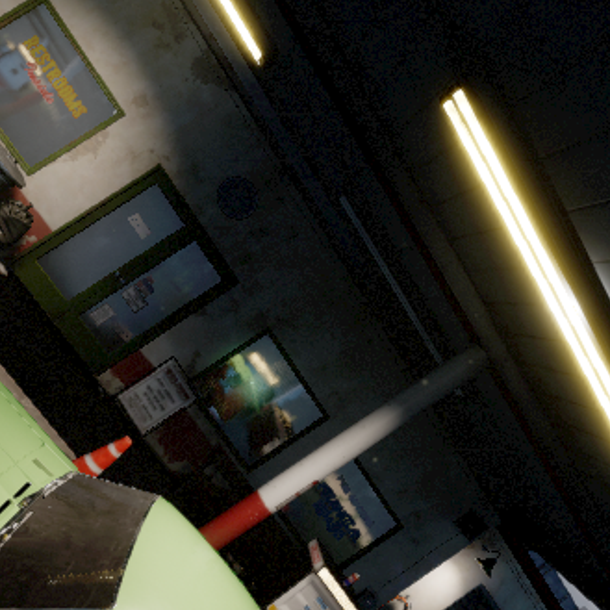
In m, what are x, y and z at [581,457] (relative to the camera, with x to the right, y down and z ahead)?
(2.64, 1.45, 5.31)

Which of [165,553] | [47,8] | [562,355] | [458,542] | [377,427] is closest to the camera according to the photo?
[165,553]

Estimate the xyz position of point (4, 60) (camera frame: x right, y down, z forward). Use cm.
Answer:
(-392, -313, 884)

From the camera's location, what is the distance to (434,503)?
950 centimetres

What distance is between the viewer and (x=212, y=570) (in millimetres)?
3253

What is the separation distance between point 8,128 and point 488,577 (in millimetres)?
10382

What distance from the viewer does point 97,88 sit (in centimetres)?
895

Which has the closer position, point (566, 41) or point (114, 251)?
point (566, 41)

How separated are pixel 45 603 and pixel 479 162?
126 inches

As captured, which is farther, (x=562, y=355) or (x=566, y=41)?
(x=562, y=355)

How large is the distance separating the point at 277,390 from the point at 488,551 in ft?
17.0

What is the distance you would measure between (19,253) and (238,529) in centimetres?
555

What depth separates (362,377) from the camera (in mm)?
9341

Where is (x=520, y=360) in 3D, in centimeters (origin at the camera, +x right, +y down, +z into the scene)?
(203, 53, 541)

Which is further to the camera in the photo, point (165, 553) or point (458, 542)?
point (458, 542)

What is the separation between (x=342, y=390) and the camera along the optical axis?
30.5 ft

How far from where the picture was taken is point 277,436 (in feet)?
30.4

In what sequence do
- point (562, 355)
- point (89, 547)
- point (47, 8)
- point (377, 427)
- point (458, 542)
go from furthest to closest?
point (458, 542) > point (47, 8) > point (377, 427) > point (562, 355) > point (89, 547)

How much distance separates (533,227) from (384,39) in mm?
1773

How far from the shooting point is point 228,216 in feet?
29.7

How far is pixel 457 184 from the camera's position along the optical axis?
4.61 metres

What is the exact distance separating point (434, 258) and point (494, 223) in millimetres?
1078

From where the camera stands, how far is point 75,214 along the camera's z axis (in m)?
8.89
